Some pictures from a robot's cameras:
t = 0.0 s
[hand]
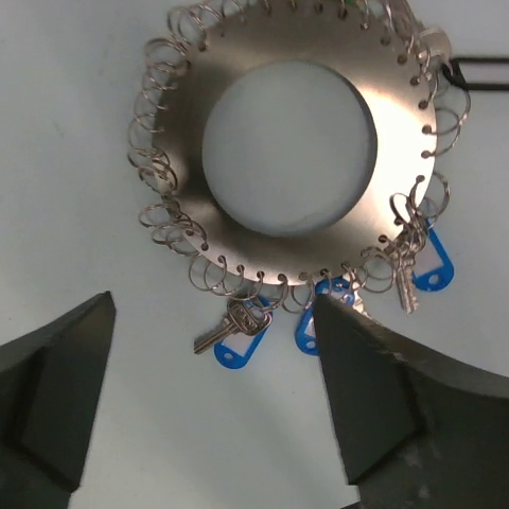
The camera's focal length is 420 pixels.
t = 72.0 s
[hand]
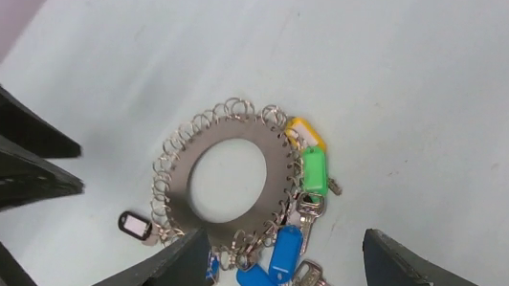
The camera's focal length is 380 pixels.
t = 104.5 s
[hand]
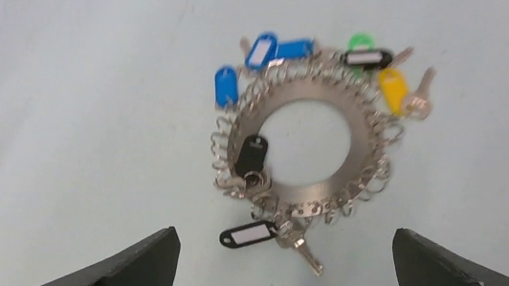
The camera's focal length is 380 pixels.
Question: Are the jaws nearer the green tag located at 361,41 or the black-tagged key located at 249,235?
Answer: the black-tagged key

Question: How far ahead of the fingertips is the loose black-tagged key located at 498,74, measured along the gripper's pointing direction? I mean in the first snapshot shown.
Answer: approximately 4.5 inches

